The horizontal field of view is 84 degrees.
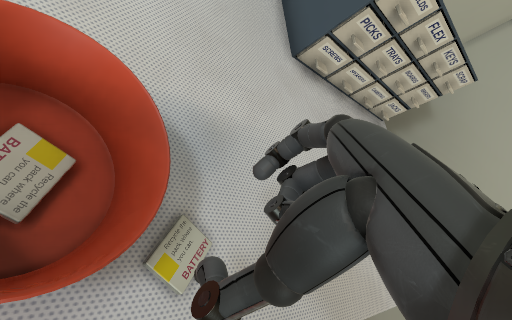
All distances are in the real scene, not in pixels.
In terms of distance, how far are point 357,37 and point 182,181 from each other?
14.29 inches

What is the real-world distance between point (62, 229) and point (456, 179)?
192 mm

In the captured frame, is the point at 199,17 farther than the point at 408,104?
No

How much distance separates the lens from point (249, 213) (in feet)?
0.921

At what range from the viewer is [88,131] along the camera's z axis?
19.4 centimetres

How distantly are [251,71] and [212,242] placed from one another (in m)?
0.228

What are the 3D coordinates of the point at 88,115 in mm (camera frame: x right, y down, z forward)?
(-114, -30, 192)

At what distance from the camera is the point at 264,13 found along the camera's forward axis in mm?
451

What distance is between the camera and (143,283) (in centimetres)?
18.9

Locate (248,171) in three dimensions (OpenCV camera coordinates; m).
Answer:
(-0.008, 0.012, 0.300)

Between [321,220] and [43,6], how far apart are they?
24.7 centimetres

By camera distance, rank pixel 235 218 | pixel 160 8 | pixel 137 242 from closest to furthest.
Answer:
1. pixel 137 242
2. pixel 235 218
3. pixel 160 8

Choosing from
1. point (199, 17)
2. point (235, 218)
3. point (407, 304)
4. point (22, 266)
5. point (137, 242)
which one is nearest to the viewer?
point (407, 304)

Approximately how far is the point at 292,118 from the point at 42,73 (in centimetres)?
29.5

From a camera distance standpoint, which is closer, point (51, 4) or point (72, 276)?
point (72, 276)

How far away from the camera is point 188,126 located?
0.860ft

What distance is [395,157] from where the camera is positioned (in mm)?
79

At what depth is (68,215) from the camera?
17.0cm

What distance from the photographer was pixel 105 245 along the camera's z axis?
0.145m

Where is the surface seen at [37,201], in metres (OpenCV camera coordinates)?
(-0.119, 0.023, 0.155)

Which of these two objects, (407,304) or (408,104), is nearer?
(407,304)

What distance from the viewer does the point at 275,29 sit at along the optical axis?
18.10 inches
